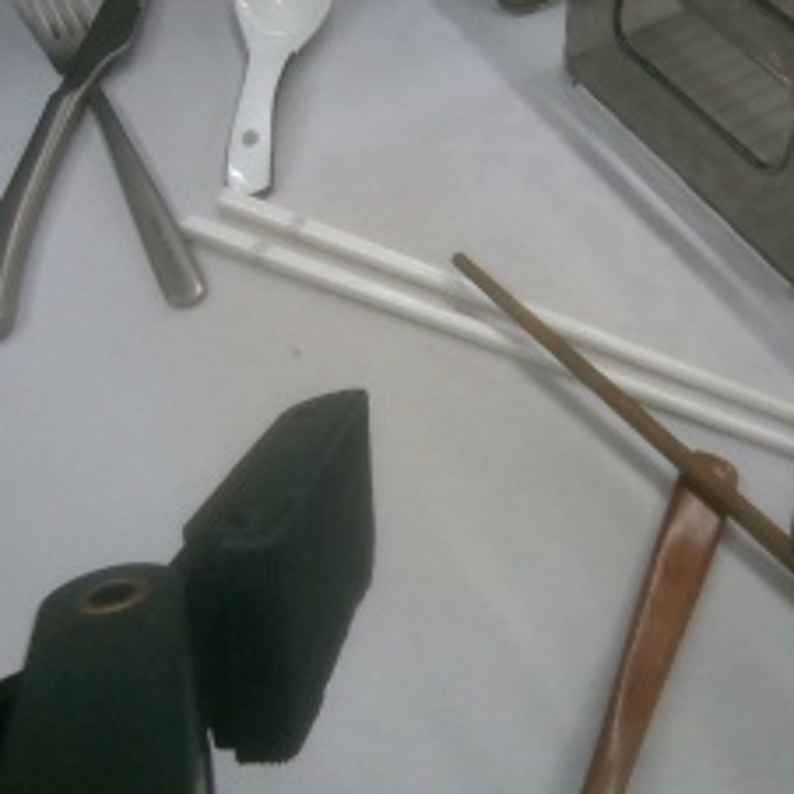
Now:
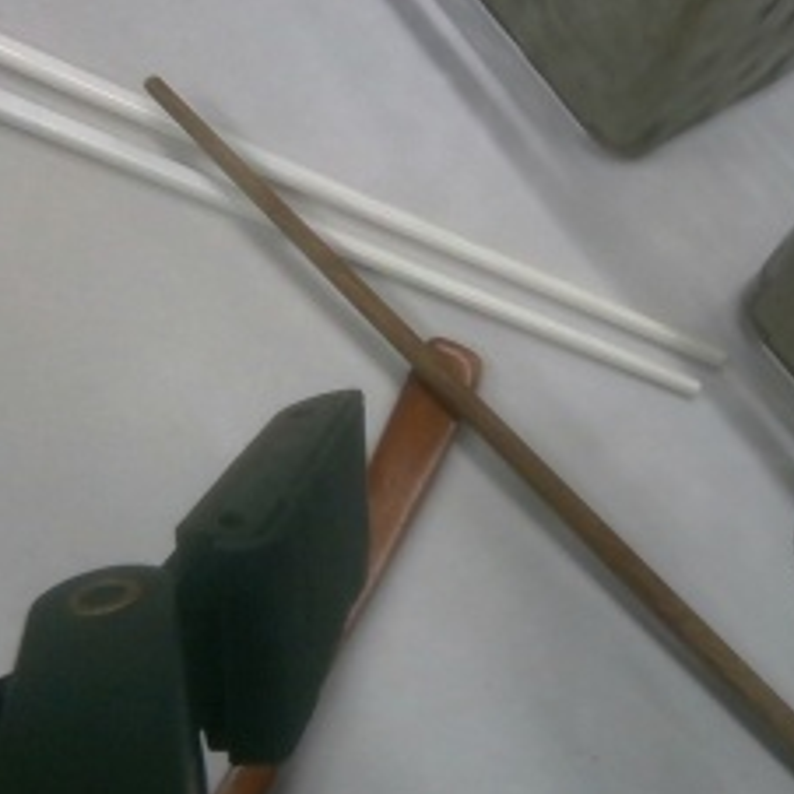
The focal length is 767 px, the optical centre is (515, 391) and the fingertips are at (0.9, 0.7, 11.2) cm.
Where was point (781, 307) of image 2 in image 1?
out of view
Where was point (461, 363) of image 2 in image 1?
[720, 470]
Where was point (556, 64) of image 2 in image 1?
[765, 234]
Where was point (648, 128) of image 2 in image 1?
out of view
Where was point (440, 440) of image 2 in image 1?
[709, 536]
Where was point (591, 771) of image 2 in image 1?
out of view
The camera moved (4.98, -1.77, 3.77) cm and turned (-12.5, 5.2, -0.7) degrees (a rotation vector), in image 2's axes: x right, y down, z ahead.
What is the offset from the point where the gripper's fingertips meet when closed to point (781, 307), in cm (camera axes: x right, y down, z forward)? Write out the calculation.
In image 1: out of view, so can't triangulate
Depth by eye ~ 18.2 cm
Right of the camera = (x - centre x) * depth / focal length = (781 - 515) * 18.2 / 767 = 6.3 cm
Down from the camera = (y - centre y) * depth / focal length = (307 - 391) * 18.2 / 767 = -2.0 cm
Offset = (right, down, depth) - fingertips = (6.3, -2.0, 18.2) - (0.9, 0.7, 11.2) = (5.4, -2.7, 7.0) cm
Between the fingers? no
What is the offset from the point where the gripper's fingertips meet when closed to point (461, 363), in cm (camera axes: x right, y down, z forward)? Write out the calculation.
In image 1: (720, 470)
Lens distortion: small
Corrected for the turn = (720, 470) rotated by (12.5, -5.2, 0.7) degrees = (647, 304)
Disparity in x = 647 - 461 = 186 px
Pixels from centre = 647 - 515 = 132 px
Depth = (focal length * move right - pixels from centre * move ahead) / disparity = (767 * 4.98 - 132 * 3.77) / 186 = (3819.66 - 497.64) / 186 = 3322.02 / 186 = 17.9 cm
Right of the camera = (x - centre x) * depth / focal length = (461 - 515) * 17.9 / 767 = -1.3 cm
Down from the camera = (y - centre y) * depth / focal length = (363 - 391) * 17.9 / 767 = -0.7 cm
Offset = (right, down, depth) - fingertips = (-1.3, -0.7, 17.9) - (0.9, 0.7, 11.2) = (-2.2, -1.4, 6.7) cm
Between the fingers? no
